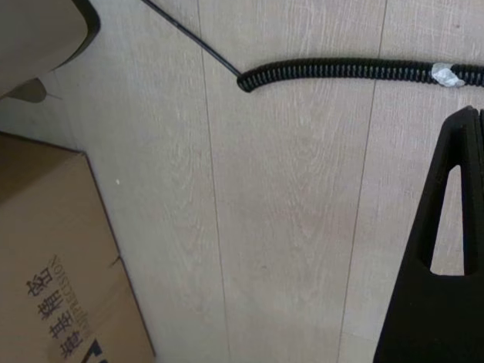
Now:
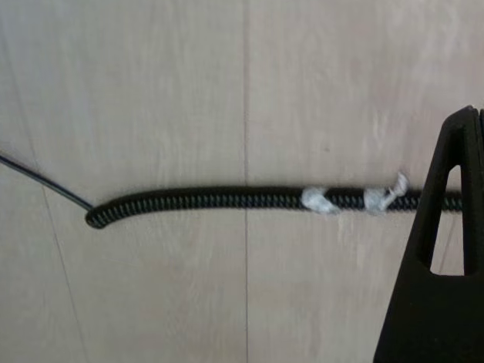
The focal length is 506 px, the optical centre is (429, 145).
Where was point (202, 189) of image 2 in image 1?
[340, 60]
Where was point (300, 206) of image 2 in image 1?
[428, 78]
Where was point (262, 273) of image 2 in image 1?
[380, 149]
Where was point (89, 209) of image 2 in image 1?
[238, 75]
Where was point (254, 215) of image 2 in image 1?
[382, 89]
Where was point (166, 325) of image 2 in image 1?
[287, 195]
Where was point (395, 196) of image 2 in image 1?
out of view
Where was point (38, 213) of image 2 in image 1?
[195, 77]
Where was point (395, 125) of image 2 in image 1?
out of view
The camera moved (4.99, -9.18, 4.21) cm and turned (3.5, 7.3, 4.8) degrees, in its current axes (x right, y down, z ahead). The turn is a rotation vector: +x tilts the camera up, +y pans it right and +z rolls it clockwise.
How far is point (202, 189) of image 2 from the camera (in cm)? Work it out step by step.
Match in image 1: (340, 60)
Lens distortion: small
Corrected for the turn = (340, 60) rotated by (-3.5, -7.3, -4.8) degrees = (267, 100)
Disparity in y = 100 - 189 = -89 px
Pixels from centre = 100 - 145 = -45 px
Depth = (focal length × move down - pixels from centre × move ahead) / disparity = (506 × (-9.18) - (-45) × 4.21) / (-89) = (-4645.08 - (-189.45)) / (-89) = -4455.63 / (-89) = 50.1 cm
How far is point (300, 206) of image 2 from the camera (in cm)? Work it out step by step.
Match in image 1: (428, 78)
Lens distortion: small
Corrected for the turn = (428, 78) rotated by (-3.5, -7.3, -4.8) degrees = (359, 112)
Disparity in y = 112 - 206 = -94 px
Pixels from centre = 112 - 145 = -33 px
Depth = (focal length × move down - pixels from centre × move ahead) / disparity = (506 × (-9.18) - (-33) × 4.21) / (-94) = (-4645.08 - (-138.93)) / (-94) = -4506.15 / (-94) = 47.9 cm
